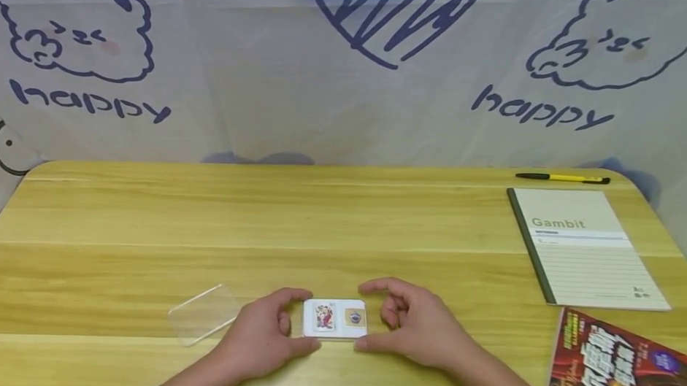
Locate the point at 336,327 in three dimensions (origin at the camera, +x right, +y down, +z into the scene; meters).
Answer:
(-0.008, 0.182, 0.441)

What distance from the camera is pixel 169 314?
0.430 metres

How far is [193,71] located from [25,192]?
0.371 metres

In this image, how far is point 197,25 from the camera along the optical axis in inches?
15.93

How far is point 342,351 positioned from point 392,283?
108 mm

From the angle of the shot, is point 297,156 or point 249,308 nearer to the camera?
point 249,308

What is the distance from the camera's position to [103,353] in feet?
1.264

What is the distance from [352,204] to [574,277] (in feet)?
1.041

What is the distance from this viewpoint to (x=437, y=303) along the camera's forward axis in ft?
1.362

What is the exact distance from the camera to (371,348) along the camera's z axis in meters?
0.416

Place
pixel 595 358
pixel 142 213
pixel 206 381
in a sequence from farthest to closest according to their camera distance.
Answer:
pixel 142 213
pixel 595 358
pixel 206 381

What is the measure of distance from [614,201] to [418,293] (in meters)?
0.403

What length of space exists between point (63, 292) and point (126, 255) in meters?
0.090

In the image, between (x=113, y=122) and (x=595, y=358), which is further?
(x=113, y=122)

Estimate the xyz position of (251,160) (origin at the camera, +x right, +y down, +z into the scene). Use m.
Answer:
(-0.157, -0.061, 0.614)

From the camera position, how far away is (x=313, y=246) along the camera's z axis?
1.725 ft

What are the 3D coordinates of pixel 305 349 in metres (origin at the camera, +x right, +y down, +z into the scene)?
(-0.043, 0.199, 0.408)

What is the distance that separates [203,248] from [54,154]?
1.098 feet

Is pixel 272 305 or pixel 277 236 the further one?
pixel 277 236

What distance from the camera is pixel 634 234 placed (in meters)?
0.583

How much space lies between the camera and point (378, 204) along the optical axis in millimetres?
594

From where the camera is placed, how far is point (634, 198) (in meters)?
0.638

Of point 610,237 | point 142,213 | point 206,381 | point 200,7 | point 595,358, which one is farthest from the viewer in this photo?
point 610,237
